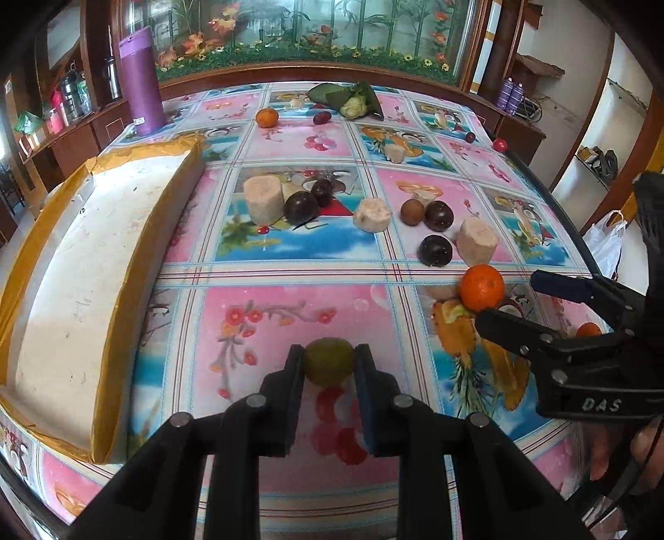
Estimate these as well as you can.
[request] How far is the tablecloth at 265,332 from me, looking through this camera?
[reply] 14.6 cm
[request] what depth is the green fruit at 329,360 at
[reply] 11.3 cm
[request] Estimate how far from the lens pixel 436,119 is.
[reply] 39.6 cm
